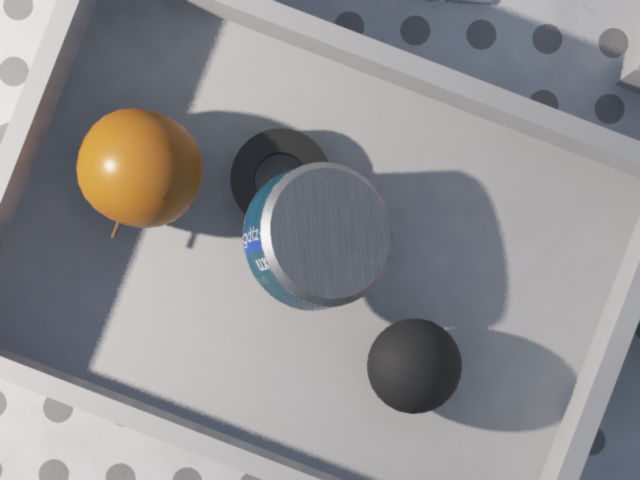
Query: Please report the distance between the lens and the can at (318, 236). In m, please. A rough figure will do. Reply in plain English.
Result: Close to 1.3 meters.
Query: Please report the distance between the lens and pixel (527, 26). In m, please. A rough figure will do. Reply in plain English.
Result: Close to 1.4 meters.
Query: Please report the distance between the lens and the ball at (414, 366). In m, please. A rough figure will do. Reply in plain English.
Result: Close to 1.3 meters.
